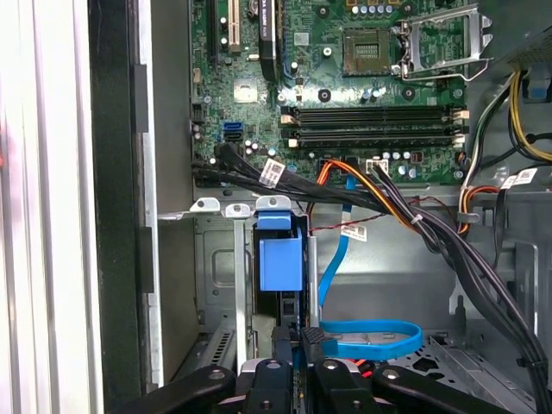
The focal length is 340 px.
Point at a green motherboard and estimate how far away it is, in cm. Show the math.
Position in the image: (338, 51)
Edge pixels: (192, 92), (463, 92)
Span in pixels = 463 − 192 = 271 px
Real span ≈ 24.3 cm
Distance = focal length × real span ÷ span in pixels = 340 × 24.3 ÷ 271 = 30.5 cm
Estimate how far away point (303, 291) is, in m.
0.179
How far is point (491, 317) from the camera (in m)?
0.203
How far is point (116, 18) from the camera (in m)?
0.154
